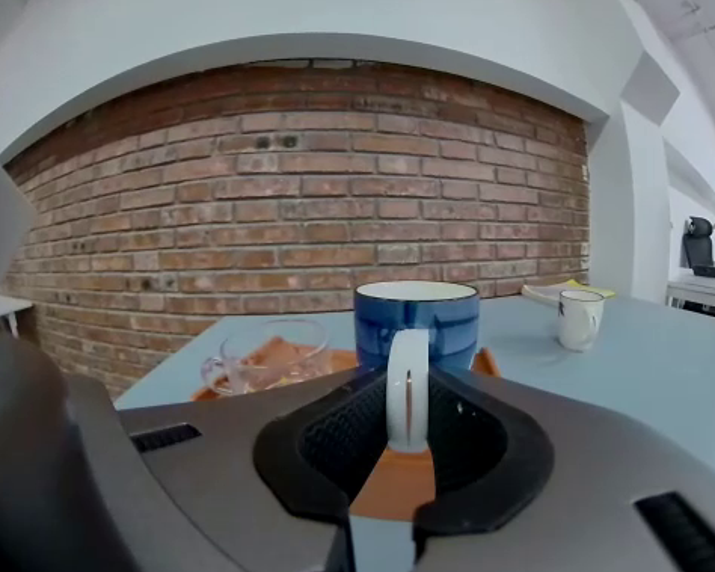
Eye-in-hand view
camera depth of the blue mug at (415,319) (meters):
0.11
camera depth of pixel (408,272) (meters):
0.59
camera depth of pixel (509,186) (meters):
0.54
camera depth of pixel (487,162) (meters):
0.52
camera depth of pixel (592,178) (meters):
0.51
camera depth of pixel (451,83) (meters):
0.47
